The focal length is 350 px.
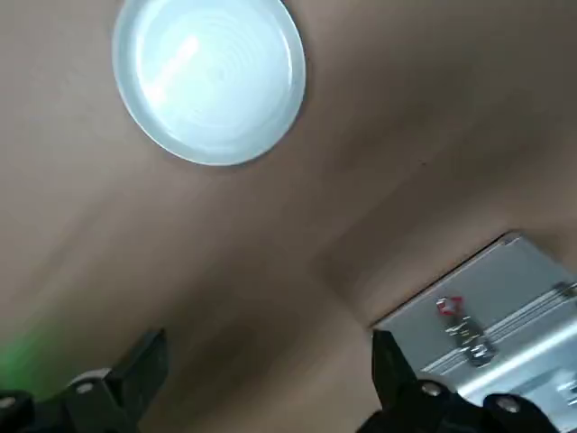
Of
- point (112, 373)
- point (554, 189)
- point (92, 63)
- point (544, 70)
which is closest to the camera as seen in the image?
point (112, 373)

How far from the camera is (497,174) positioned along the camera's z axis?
1.387 feet

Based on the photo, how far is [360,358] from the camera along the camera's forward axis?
554mm

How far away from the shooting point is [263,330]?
51.8 cm

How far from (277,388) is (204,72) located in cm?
48.7

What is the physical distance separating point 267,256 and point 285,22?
0.886ft

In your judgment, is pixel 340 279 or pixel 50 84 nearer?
pixel 50 84

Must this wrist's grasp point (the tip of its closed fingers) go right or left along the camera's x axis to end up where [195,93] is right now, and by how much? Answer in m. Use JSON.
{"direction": "left", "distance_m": 0.090}

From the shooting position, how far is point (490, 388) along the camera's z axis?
1.225 ft

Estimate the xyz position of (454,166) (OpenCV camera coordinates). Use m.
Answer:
(0.197, -0.066, 0.415)

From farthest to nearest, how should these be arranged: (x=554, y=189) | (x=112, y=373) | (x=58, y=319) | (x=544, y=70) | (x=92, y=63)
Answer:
1. (x=58, y=319)
2. (x=554, y=189)
3. (x=544, y=70)
4. (x=92, y=63)
5. (x=112, y=373)

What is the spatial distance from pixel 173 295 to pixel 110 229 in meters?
0.122

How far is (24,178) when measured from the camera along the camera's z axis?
0.397m

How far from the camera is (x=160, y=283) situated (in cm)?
47.1

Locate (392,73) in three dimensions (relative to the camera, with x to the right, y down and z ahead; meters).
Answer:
(0.108, -0.155, 0.365)

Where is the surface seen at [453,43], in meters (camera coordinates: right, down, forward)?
(0.168, -0.182, 0.355)

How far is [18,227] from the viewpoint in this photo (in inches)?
16.71

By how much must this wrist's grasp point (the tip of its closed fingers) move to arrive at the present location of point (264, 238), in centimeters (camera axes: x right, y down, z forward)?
(-2.4, -2.9, 29.2)

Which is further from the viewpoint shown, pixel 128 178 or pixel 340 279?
pixel 340 279

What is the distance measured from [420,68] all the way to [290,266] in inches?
11.02

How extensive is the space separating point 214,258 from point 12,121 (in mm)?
265

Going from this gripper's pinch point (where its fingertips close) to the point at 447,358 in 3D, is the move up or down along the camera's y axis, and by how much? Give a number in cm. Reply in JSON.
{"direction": "down", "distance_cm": 10.7}

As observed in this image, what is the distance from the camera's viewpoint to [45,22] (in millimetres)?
329

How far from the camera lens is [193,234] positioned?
440mm

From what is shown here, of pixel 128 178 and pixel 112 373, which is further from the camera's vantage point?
pixel 128 178

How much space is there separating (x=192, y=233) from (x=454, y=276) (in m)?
0.352

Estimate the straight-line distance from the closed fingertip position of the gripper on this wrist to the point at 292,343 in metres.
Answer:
0.400
